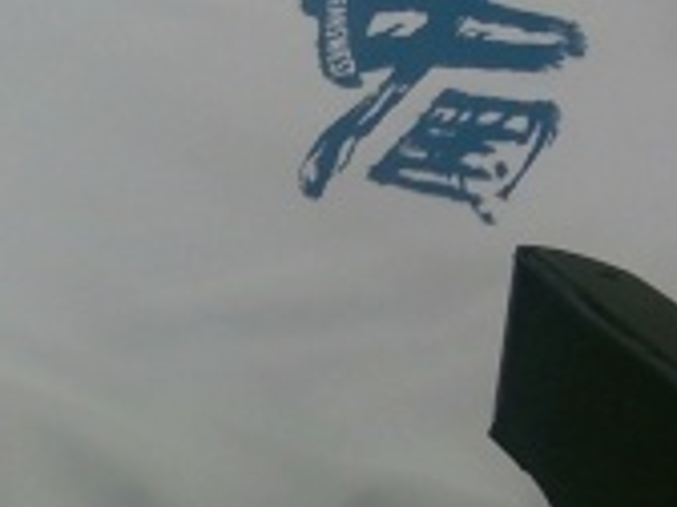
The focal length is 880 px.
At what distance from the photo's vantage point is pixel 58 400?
145 mm

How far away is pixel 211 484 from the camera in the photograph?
0.140m

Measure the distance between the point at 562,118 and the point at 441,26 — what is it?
0.035 meters

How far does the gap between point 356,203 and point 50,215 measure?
60 mm

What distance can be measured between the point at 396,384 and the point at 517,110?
7.0cm

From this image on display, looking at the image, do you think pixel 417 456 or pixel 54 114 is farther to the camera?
pixel 54 114

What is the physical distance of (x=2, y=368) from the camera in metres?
0.147

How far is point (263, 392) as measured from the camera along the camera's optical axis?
151 mm

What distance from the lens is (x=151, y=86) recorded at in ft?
0.613

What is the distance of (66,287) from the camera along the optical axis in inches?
6.20

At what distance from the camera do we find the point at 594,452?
0.088 metres

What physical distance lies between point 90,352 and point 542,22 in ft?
0.416

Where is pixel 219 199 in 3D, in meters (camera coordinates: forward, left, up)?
(0.172, 0.024, 0.011)

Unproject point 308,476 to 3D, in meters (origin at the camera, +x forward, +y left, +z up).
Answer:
(0.143, 0.005, -0.036)

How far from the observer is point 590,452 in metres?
0.088

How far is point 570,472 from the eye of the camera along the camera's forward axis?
9.2cm

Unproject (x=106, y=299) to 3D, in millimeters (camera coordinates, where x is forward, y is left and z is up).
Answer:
(157, 43, -9)

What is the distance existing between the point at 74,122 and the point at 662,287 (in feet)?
0.388

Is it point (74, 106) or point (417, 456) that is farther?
point (74, 106)

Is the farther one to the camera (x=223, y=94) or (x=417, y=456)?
(x=223, y=94)
